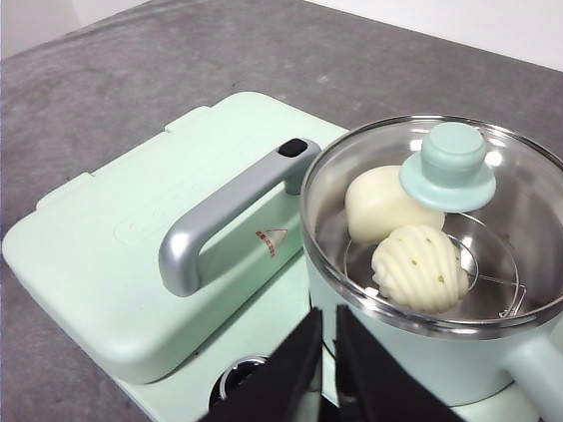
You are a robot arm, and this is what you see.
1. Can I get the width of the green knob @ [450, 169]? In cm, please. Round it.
About 4 centimetres.
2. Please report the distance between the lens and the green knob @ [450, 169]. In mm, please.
About 214 millimetres.
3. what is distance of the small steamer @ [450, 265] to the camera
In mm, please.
About 248 millimetres.
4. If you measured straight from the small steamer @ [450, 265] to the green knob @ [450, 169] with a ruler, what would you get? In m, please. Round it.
About 0.06 metres.
